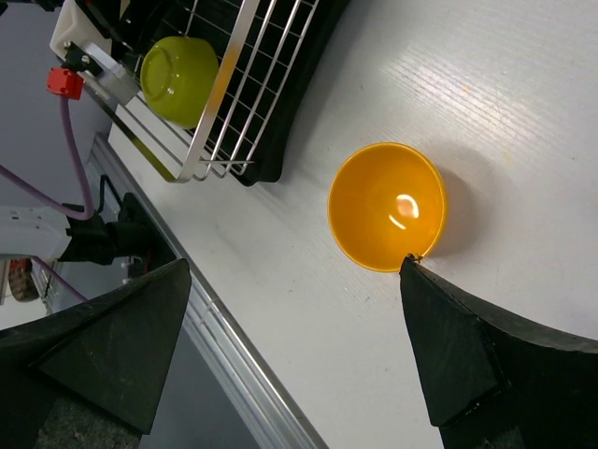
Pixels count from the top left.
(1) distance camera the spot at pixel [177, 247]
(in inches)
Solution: That's 24.1 inches.
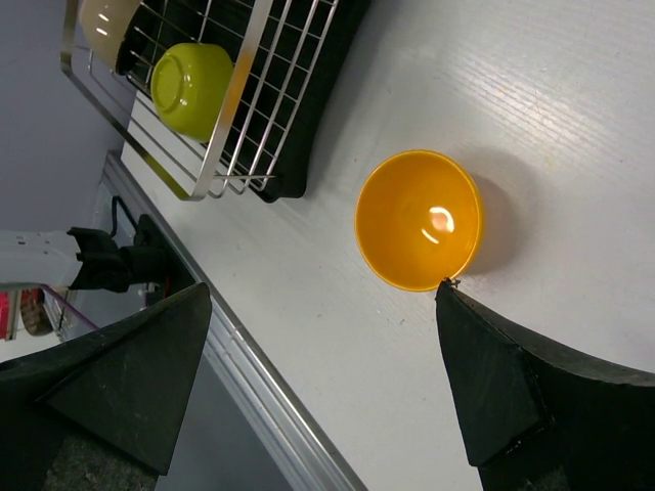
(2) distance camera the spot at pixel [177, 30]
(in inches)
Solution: That's 18.8 inches.
